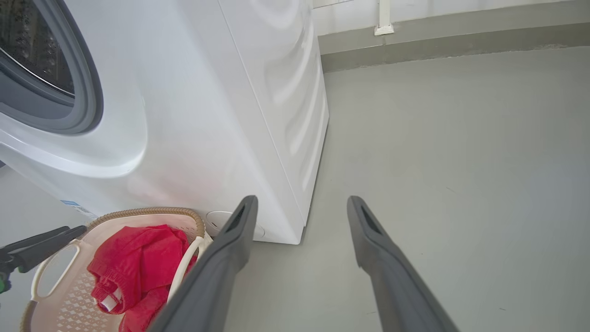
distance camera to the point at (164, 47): 197 mm.
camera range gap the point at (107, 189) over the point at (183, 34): 263 mm.
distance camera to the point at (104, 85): 274 mm.
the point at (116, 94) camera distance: 281 mm.
